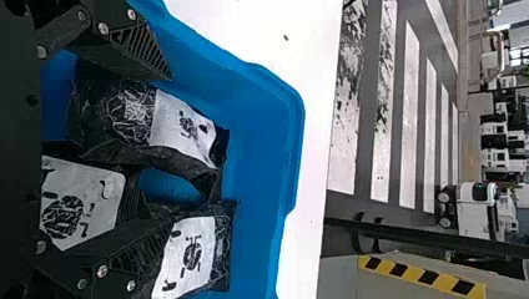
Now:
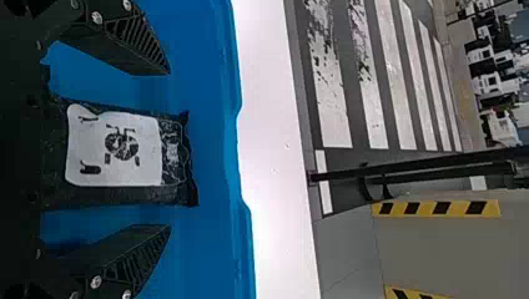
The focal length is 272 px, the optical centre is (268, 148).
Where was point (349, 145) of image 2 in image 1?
[351, 191]
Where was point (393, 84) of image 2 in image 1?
[406, 140]
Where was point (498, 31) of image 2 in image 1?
[515, 110]
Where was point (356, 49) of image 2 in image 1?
[378, 100]
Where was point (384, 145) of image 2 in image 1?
[385, 198]
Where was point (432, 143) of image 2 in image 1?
[430, 206]
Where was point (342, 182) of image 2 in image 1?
[337, 228]
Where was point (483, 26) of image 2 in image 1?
[502, 102]
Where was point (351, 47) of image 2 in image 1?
[373, 98]
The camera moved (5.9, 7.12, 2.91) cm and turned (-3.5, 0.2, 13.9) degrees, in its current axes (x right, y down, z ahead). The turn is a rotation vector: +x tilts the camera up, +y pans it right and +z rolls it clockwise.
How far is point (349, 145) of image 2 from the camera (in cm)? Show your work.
Same point in image 1: (351, 191)
Lens distortion: small
Without the rotation = (351, 191) rotated by (3.5, -0.2, -13.9) degrees = (355, 153)
Parallax in y = 153 - 145 = 8 px, too small to triangulate
Depth: about 209.1 cm
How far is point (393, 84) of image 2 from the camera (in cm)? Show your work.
Same point in image 1: (406, 140)
Lens distortion: small
Without the rotation = (406, 140) rotated by (3.5, -0.2, -13.9) degrees = (398, 90)
Parallax in y = 90 - 84 = 6 px, too small to triangulate
Depth: about 306.6 cm
